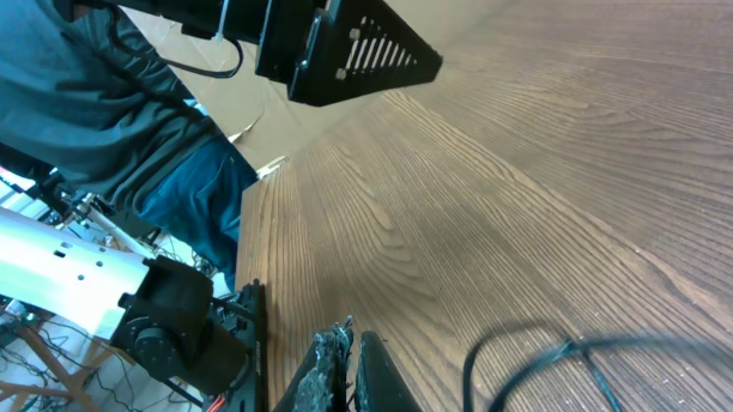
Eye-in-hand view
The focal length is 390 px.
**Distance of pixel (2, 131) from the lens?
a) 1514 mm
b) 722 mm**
b

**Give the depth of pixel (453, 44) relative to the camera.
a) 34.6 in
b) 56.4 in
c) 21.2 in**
a

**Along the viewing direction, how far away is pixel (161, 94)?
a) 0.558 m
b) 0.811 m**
b

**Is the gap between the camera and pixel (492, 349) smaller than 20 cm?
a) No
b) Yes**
a

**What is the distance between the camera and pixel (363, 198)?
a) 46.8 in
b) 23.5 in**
b

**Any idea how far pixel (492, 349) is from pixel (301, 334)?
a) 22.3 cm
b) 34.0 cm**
a

